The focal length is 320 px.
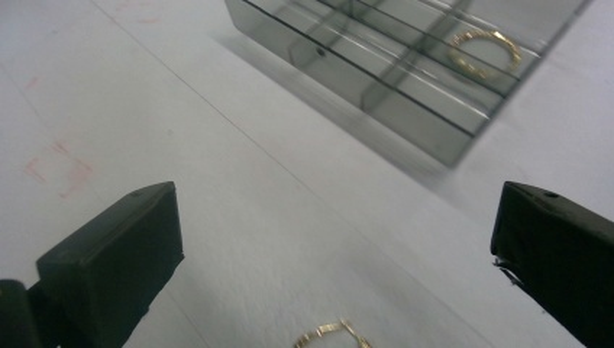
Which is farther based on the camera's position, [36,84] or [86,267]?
[36,84]

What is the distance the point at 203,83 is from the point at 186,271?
13.1 centimetres

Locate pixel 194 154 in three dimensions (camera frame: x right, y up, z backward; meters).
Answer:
(-0.071, 0.012, -0.201)

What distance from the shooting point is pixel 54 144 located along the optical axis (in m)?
0.216

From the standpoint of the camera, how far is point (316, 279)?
0.526 ft

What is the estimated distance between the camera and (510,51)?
0.679ft

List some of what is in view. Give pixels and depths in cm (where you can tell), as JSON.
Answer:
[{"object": "bracelet", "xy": [332, 334]}, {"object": "tray wall", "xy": [361, 84], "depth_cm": 17.6}]

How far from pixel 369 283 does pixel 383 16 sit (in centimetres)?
18.8

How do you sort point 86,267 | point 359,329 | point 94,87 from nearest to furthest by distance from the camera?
point 86,267 < point 359,329 < point 94,87

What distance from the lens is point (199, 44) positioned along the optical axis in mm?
244

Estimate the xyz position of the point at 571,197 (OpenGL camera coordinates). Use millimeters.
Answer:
(140, -13, -165)

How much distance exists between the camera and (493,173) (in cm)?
17.5

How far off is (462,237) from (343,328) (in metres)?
0.076

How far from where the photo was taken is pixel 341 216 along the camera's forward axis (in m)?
0.173

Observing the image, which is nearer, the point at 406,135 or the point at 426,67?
the point at 406,135

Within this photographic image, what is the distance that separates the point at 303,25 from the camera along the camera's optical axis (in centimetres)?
24.1

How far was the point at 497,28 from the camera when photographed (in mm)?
217

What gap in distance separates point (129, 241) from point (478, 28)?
0.247 meters
